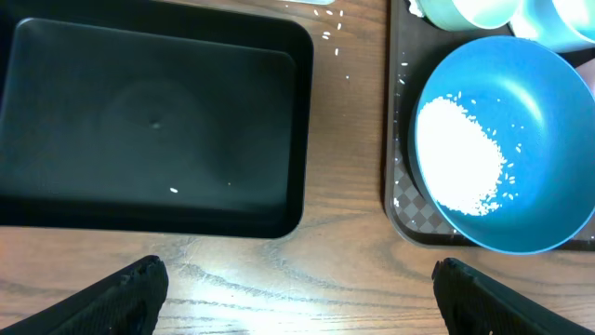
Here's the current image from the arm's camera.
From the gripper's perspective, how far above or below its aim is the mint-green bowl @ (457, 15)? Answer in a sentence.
In the tool frame, the up-or-down offset from the tool line to the mint-green bowl @ (457, 15) is 7.7 cm up.
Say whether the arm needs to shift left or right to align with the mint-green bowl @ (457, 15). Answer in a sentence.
For alignment with the mint-green bowl @ (457, 15), the direction of travel is right.
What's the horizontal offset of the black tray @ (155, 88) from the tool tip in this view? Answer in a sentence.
The lateral move that lines the hand up with the black tray @ (155, 88) is 12.9 cm left.
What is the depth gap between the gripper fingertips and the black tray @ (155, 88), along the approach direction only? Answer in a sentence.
In the gripper's forward direction, the gap from the tips to the black tray @ (155, 88) measures 20.2 cm.
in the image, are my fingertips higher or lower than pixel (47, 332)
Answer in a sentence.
The fingertips are higher in the image.
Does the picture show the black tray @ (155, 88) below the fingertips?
No.
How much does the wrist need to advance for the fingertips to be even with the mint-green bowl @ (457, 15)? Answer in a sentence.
The forward distance from the fingertips along the approach axis to the mint-green bowl @ (457, 15) is 23.4 cm.
